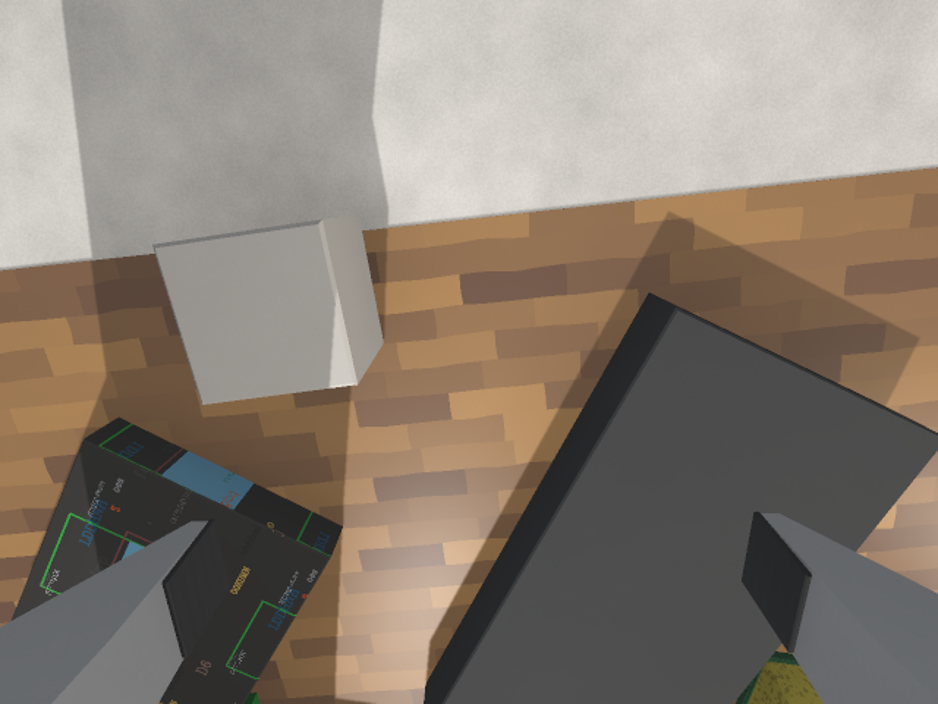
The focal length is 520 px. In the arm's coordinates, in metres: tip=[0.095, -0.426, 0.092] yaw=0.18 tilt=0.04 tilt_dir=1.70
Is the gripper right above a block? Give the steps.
Block: at (273, 308)
Where the gripper would land: (477, 348)
Offset right in the image ≈ -0.061 m
Offset up in the image ≈ 0.028 m
Image right, in the arm's axes = (cos(yaw), sin(yaw)) = (cos(0.18), sin(0.18)) = (0.984, 0.179)
Image up, in the arm's axes = (-sin(yaw), cos(yaw)) = (-0.179, 0.984)
Move = offset right · image right + offset up · image up = -0.061 · (0.984, 0.179) + 0.028 · (-0.179, 0.984) = (-0.065, 0.017) m
Goal = tip + move = (0.095, -0.426) + (-0.065, 0.017) = (0.030, -0.409) m
Length of the move = √((-0.065)² + 0.017²) = 0.067 m
Lined up (within 0.02 m)? 0.067 ≥ 0.02, so no
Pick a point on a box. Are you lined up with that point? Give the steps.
Box: at (671, 522)
Where the gripper would land: (477, 348)
Offset right in the image ≈ 0.073 m
Offset up in the image ≈ -0.062 m
Image right, in the arm's axes = (cos(yaw), sin(yaw)) = (cos(0.18), sin(0.18)) = (0.984, 0.179)
Image up, in the arm's axes = (-sin(yaw), cos(yaw)) = (-0.179, 0.984)
Move = offset right · image right + offset up · image up = 0.073 · (0.984, 0.179) + (-0.062) · (-0.179, 0.984) = (0.083, -0.048) m
Goal = tip + move = (0.095, -0.426) + (0.083, -0.048) = (0.178, -0.474) m
Length of the move = √(0.083² + (-0.048)²) = 0.096 m
Lined up (within 0.02 m)? 0.096 ≥ 0.02, so no
